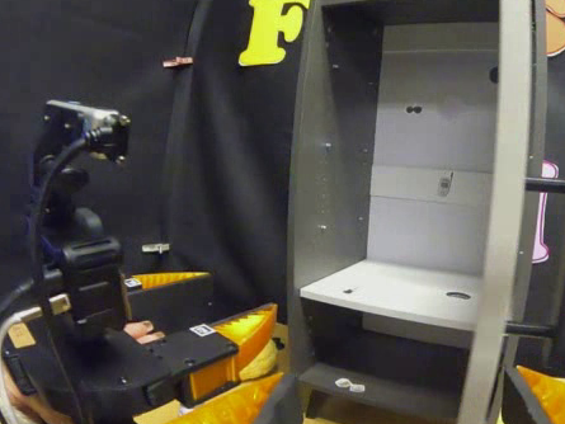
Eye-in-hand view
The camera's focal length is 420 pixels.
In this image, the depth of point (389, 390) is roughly 627 millimeters.
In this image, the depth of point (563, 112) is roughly 783 millimeters.
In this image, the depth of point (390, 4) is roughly 589 millimeters.
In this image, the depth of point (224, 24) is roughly 1234 millimeters.
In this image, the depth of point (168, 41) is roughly 1242 millimeters.
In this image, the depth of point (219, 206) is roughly 1228 millimeters.
